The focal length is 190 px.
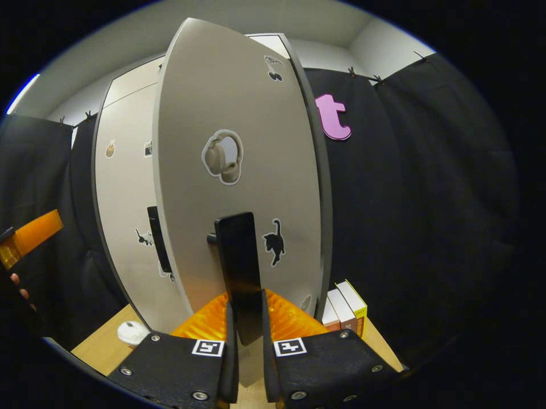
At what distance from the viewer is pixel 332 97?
49.5 cm

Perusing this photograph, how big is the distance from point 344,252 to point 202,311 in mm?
528

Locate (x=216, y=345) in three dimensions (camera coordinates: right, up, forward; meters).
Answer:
(-0.023, -0.076, 0.058)

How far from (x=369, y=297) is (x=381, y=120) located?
74.8 centimetres

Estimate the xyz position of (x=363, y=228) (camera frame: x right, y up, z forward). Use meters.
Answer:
(0.294, -0.083, 0.533)

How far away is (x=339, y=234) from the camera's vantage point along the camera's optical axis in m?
0.531

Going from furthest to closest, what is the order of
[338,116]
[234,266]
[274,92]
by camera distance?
[338,116] → [274,92] → [234,266]

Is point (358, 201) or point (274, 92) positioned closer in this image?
point (274, 92)

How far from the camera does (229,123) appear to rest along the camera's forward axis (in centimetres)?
12.6

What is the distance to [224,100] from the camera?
12.3 cm

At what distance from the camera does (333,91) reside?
0.494 m

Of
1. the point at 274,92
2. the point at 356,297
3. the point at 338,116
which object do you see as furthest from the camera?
the point at 338,116

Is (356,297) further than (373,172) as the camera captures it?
No

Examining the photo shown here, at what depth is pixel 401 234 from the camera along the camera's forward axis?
1.757ft

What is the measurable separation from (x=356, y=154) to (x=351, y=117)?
14.7 cm

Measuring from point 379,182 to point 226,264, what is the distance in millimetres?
580

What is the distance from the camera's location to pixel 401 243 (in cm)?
53.8

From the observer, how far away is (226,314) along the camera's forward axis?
0.324ft

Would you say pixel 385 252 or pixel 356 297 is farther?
pixel 385 252

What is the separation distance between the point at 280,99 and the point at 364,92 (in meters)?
0.592

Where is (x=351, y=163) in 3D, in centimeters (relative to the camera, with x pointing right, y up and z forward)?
(24.8, 14.4, 51.7)

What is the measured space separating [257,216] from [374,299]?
2.368ft

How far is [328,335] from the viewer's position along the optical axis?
0.209ft
